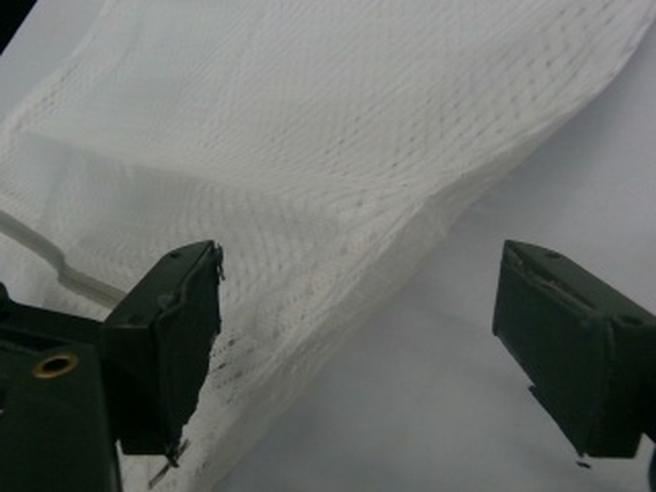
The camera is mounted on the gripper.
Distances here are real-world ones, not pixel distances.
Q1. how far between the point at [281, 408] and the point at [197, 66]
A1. 0.209 meters.

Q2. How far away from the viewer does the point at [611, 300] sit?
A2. 0.075 meters.

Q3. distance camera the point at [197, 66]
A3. 0.269 meters.

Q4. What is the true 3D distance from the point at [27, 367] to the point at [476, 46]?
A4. 0.192 meters.

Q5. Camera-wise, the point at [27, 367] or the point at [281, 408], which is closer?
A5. The point at [27, 367].

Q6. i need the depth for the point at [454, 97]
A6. 0.182 meters.

